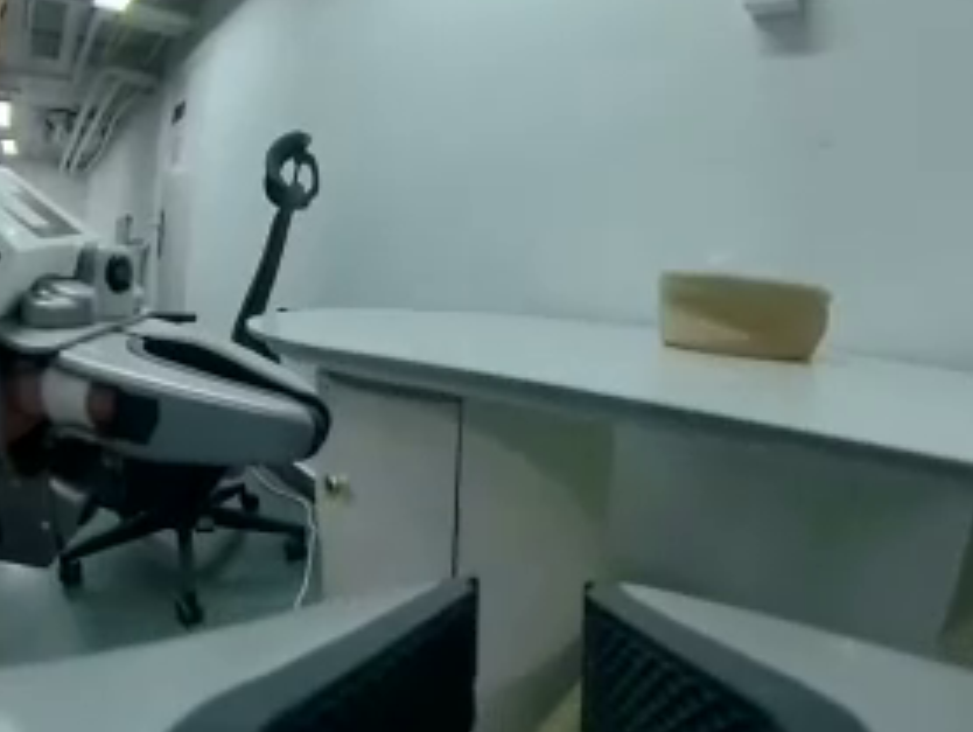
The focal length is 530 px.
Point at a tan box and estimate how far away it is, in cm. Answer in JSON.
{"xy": [743, 313], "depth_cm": 57.8}
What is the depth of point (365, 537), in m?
0.538
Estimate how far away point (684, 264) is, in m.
0.868
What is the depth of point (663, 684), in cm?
8.1
